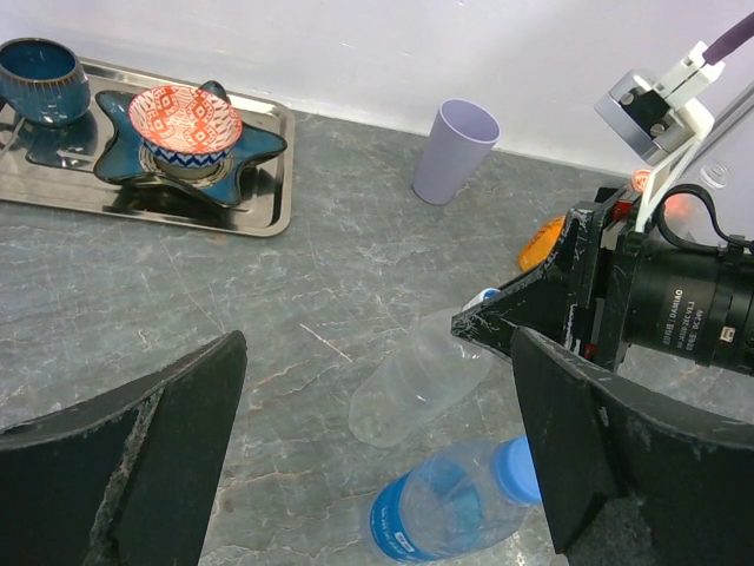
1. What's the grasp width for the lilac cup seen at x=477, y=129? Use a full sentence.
Side to side, the width of the lilac cup seen at x=477, y=129 is about 7.3 centimeters.
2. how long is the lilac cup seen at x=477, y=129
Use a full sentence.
The overall length of the lilac cup seen at x=477, y=129 works out to 14.4 centimeters.
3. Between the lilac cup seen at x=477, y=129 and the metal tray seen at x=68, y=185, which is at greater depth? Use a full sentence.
Given the lilac cup seen at x=477, y=129 and the metal tray seen at x=68, y=185, the farther one from the lens is the lilac cup.
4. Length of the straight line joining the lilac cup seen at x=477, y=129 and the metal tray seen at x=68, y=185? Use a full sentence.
The estimated distance from the metal tray seen at x=68, y=185 to the lilac cup seen at x=477, y=129 is 49.9 centimeters.
